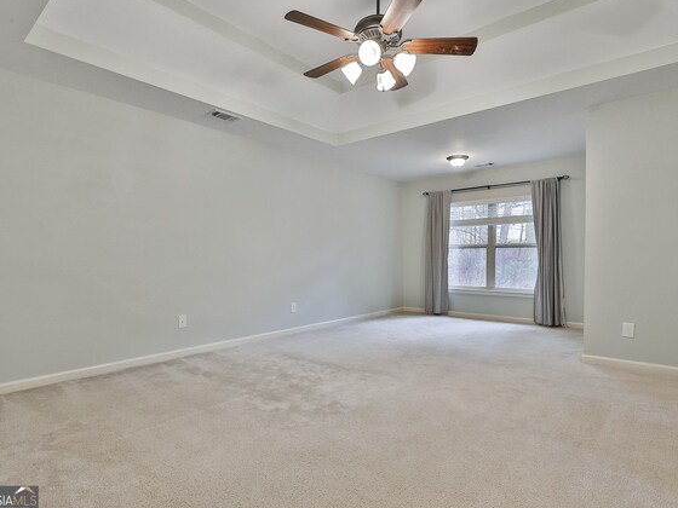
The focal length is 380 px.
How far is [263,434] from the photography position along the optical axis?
2095 millimetres

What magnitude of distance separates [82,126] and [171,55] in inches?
37.2

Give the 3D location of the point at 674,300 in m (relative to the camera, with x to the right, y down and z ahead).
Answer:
(2.74, 0.38, 3.06)

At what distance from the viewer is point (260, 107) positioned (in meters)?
3.81

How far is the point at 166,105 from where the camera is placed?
348 cm

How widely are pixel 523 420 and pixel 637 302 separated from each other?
186cm

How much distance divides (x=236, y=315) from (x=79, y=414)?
1.94m

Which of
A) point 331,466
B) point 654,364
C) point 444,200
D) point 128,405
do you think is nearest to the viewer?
point 331,466

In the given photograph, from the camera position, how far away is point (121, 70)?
9.51ft

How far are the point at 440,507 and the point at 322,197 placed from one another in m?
4.27

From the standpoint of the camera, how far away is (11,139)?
9.41 ft

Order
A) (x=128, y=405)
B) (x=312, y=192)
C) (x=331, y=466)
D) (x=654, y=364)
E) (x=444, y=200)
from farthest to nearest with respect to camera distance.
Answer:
(x=444, y=200), (x=312, y=192), (x=654, y=364), (x=128, y=405), (x=331, y=466)

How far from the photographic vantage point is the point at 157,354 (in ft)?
11.8

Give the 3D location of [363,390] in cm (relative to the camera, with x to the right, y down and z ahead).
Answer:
(18, 100, 280)

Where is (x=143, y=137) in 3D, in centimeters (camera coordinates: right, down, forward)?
(-178, -107, 355)

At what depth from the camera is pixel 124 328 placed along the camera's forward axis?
3407mm

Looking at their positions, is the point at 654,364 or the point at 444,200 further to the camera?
the point at 444,200

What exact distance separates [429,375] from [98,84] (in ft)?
11.5

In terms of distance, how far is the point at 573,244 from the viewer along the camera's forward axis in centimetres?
515

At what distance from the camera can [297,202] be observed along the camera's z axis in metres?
4.95

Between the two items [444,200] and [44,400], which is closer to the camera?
[44,400]

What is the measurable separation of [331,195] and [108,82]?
299cm

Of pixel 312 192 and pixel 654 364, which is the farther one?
pixel 312 192
